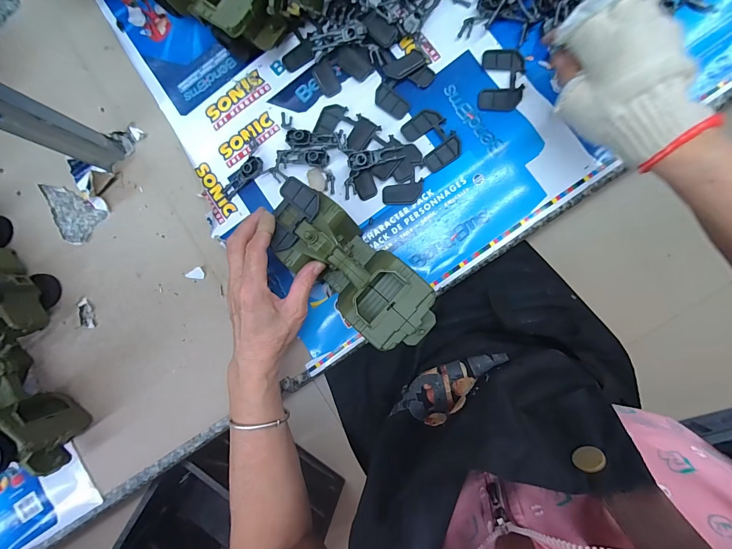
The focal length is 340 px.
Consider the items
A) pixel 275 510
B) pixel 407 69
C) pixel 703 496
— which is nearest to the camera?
pixel 703 496

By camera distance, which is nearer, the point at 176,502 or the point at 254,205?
the point at 254,205

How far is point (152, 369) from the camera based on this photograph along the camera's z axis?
1.387 ft

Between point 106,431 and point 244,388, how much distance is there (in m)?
0.25

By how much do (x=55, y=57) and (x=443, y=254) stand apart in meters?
0.57

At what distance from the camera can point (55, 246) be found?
44.0 cm

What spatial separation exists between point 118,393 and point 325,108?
436 mm

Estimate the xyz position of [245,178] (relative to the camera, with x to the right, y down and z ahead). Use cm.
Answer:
(-14.5, -11.5, 40.6)

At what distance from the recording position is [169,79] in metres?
0.43

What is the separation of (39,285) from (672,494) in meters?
0.62

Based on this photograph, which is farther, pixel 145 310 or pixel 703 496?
pixel 145 310

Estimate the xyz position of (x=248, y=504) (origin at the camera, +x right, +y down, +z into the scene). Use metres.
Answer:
(-0.107, 0.210, 0.308)

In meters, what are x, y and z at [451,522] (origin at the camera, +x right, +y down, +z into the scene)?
(0.055, 0.160, 0.218)

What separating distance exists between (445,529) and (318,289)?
0.832 ft

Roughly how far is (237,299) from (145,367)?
21.6 centimetres

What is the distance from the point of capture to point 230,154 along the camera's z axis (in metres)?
0.42

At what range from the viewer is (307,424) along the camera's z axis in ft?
3.45

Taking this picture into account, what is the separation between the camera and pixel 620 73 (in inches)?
10.23

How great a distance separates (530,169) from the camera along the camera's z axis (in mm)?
371

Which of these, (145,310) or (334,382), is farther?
(334,382)

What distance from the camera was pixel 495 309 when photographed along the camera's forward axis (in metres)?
0.47

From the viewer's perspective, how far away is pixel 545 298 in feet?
1.55

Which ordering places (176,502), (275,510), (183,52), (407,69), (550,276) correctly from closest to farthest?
1. (275,510)
2. (407,69)
3. (183,52)
4. (550,276)
5. (176,502)
